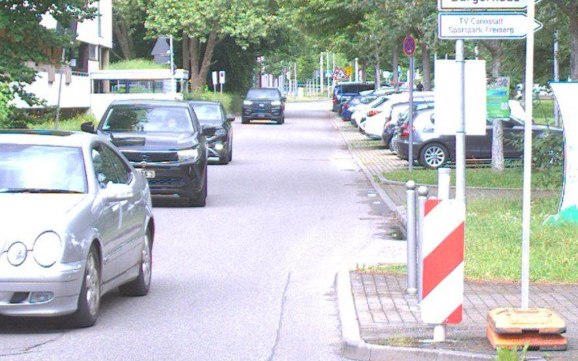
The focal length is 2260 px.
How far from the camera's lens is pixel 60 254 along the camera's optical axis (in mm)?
15526

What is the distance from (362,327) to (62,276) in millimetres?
2094

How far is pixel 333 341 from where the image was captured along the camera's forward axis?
1477cm

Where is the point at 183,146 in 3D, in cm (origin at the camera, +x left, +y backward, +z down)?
(159, -3411, -51)

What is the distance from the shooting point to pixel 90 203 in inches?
649

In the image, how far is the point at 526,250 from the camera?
2219 centimetres

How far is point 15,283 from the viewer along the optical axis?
50.6 feet

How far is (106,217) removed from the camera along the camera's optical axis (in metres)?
16.0

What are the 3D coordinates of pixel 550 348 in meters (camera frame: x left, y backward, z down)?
(-1.51, -13.04, 0.97)

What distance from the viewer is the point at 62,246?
613 inches

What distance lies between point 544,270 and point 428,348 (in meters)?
7.23

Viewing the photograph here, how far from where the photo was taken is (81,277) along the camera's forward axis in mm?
15434

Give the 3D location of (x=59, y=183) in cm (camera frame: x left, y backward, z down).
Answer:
(190, -1874, 2)

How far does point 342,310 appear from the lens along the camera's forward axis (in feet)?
56.3
